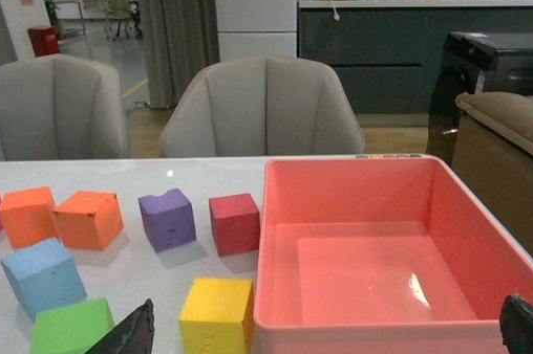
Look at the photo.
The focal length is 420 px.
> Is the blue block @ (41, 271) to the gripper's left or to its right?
left
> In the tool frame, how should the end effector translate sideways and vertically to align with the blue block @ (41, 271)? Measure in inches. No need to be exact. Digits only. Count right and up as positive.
(-10, -8)
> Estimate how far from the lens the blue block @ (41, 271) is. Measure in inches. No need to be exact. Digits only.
17
